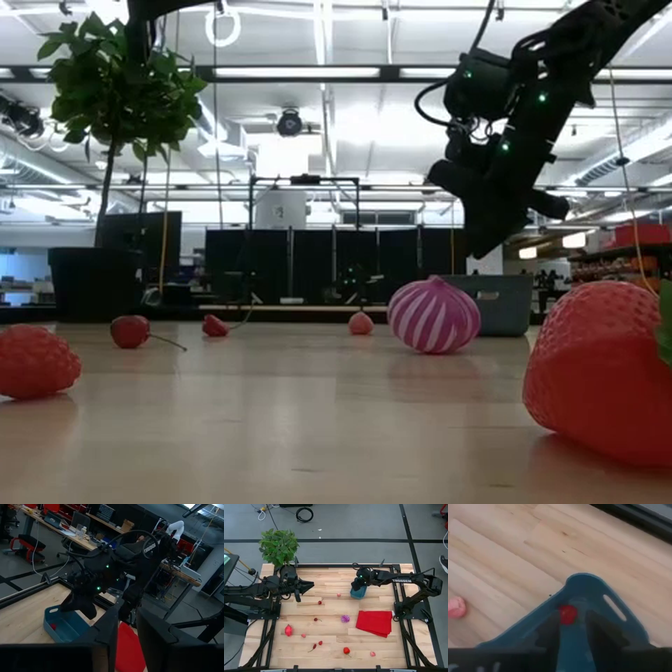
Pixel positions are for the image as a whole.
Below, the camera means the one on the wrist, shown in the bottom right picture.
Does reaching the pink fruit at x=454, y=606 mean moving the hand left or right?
Left
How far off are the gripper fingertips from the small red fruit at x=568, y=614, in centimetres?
7.1 centimetres
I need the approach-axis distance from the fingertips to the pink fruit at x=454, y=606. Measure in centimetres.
8.3 centimetres
